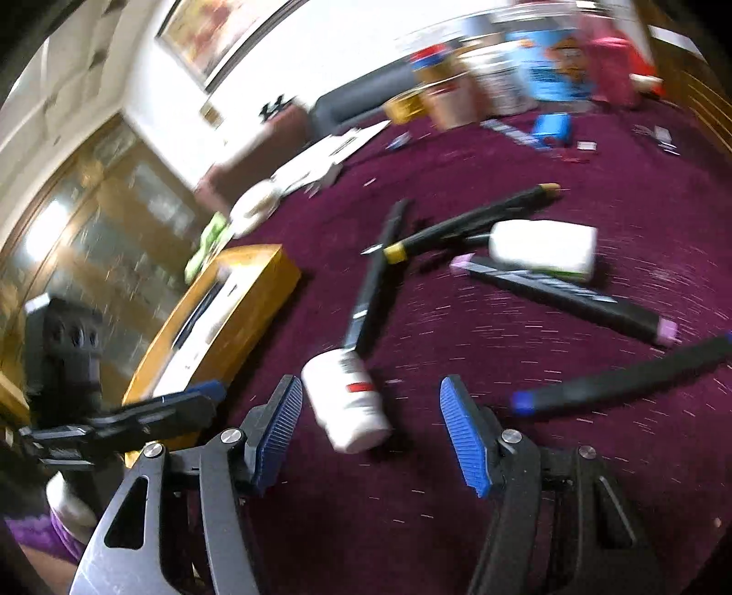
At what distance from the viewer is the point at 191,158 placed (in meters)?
2.457

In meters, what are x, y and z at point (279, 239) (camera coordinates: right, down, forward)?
(-0.130, -0.104, 0.393)

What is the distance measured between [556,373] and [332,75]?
2.028 meters

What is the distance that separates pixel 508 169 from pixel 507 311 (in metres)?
0.162

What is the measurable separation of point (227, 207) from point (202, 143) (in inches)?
71.26

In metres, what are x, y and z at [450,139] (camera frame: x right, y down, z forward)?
(0.110, -0.227, 0.314)

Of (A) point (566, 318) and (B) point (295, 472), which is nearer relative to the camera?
(A) point (566, 318)

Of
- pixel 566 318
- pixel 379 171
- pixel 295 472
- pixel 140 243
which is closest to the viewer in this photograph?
pixel 566 318

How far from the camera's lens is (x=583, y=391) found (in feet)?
0.301

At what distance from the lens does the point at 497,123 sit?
27.7cm

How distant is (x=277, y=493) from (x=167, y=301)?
3.419m

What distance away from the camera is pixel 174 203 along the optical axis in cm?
264.3

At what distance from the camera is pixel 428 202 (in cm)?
25.0

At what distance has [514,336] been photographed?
5.39 inches

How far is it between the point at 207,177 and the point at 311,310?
1.429 m

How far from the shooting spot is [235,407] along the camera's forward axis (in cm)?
22.0

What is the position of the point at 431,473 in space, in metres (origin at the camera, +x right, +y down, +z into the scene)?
(0.031, 0.079, 0.118)

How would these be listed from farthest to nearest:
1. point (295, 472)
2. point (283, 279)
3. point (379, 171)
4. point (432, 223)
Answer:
point (379, 171) > point (283, 279) > point (432, 223) > point (295, 472)

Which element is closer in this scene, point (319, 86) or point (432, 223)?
point (432, 223)

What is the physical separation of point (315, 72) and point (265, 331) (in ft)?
6.453

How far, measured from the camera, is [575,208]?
155 mm

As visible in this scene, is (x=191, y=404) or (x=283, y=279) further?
(x=283, y=279)

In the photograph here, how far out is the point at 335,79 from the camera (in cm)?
138.1
